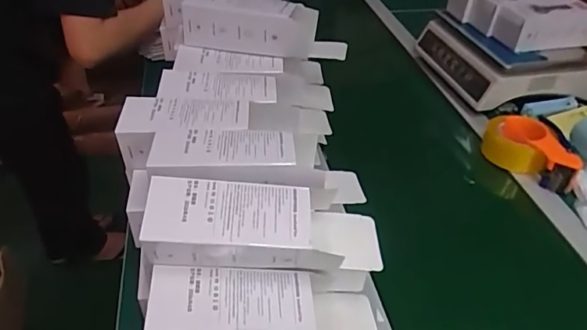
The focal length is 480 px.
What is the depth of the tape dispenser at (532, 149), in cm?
82.3
